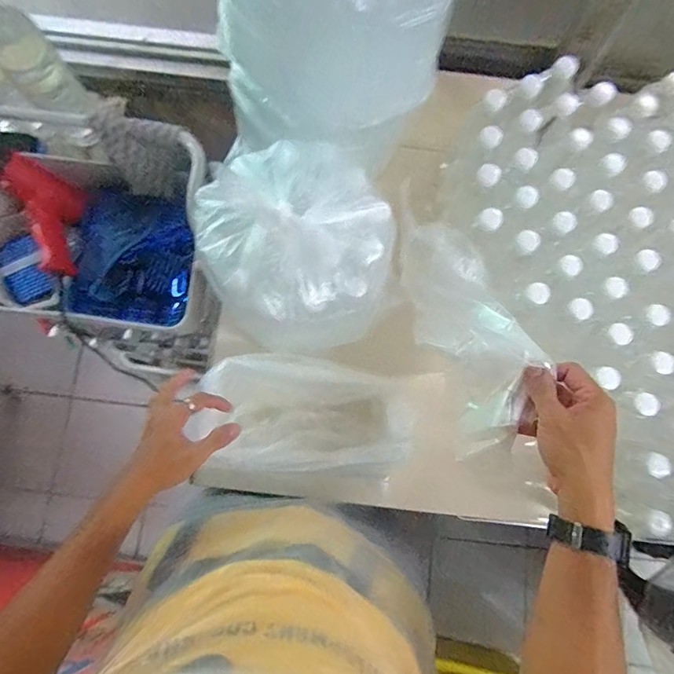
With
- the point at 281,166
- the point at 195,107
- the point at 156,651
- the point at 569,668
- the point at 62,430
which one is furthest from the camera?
the point at 62,430

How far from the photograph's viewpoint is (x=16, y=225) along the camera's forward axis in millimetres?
810

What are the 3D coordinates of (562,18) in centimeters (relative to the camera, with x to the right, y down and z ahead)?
(36.9, -52.3, 72.0)

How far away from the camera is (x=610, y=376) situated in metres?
0.532

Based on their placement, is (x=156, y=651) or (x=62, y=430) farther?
(x=62, y=430)

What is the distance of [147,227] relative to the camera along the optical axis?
0.807 m

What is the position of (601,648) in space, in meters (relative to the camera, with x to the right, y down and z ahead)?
(0.206, 0.243, 0.342)

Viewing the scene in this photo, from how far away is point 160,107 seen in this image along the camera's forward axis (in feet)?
3.047

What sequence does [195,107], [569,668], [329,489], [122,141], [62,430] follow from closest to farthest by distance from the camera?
1. [569,668]
2. [329,489]
3. [122,141]
4. [195,107]
5. [62,430]

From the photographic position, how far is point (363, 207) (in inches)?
21.33

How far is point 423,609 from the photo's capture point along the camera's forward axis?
19.54 inches

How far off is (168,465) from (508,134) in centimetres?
61.1

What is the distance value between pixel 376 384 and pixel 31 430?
1313mm

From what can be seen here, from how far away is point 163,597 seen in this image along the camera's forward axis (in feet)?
1.305

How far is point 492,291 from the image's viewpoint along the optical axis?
0.608 metres

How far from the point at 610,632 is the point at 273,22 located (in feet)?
2.072

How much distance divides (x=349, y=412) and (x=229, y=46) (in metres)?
0.518

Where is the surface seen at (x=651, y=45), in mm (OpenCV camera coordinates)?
(502, -465, 699)

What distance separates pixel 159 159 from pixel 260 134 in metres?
0.220

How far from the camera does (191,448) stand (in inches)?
19.42

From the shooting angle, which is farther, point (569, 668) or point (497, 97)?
point (497, 97)

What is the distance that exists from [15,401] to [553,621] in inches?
62.89

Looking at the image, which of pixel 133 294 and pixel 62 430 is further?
pixel 62 430
